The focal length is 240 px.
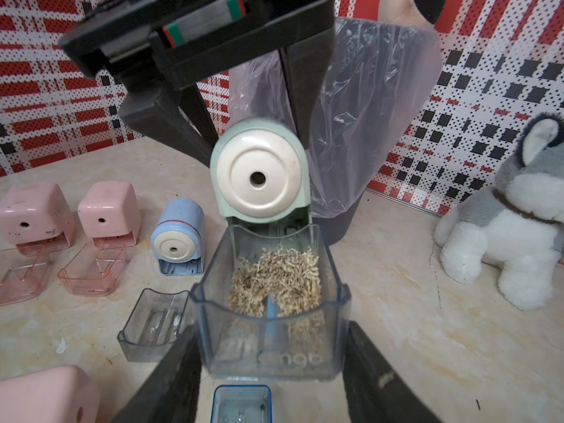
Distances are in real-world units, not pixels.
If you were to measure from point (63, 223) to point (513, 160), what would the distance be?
2.054 feet

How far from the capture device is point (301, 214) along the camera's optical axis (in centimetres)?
14.5

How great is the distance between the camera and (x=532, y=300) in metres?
0.356

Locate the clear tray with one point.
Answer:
[210, 329]

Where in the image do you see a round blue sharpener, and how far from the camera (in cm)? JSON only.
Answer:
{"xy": [179, 238], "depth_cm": 27.4}

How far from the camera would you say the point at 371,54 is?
0.746ft

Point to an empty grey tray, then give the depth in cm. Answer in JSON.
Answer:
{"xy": [155, 322], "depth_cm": 27.2}

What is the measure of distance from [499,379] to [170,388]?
37.6 cm

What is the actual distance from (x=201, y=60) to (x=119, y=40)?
0.097 feet

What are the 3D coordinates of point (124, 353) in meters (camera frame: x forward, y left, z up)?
(0.226, 0.155, -0.130)

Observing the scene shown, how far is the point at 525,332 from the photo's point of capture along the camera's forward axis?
0.338 metres

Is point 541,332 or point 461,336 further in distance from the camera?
point 541,332

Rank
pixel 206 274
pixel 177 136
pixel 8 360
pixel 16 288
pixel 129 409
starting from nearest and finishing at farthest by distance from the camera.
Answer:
pixel 129 409
pixel 206 274
pixel 177 136
pixel 8 360
pixel 16 288

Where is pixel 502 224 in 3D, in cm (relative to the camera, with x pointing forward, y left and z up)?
(35.5, -31.3, -1.7)

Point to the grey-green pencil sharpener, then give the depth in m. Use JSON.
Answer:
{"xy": [259, 175], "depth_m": 0.131}

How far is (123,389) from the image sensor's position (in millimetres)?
219

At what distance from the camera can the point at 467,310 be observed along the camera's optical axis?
0.352m

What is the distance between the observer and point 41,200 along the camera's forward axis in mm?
284

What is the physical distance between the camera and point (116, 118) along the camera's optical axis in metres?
0.629

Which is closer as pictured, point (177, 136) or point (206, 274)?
point (206, 274)

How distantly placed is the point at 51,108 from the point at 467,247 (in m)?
0.858
